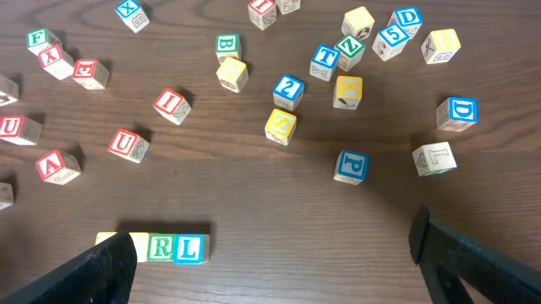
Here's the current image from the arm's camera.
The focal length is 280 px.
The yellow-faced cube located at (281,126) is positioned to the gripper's right.
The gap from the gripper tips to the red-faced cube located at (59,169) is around 34 centimeters.
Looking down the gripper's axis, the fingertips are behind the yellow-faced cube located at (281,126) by 24 centimeters.
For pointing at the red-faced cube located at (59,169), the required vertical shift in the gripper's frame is down.
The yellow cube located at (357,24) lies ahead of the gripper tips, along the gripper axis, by 33 centimeters.
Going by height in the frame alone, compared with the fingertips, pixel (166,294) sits lower.
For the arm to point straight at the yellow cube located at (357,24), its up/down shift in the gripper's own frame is 7 centimeters up.
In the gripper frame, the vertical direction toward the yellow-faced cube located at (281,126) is down.
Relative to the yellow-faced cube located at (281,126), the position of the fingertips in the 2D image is lower.
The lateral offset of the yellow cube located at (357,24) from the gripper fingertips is 12 centimeters to the right.
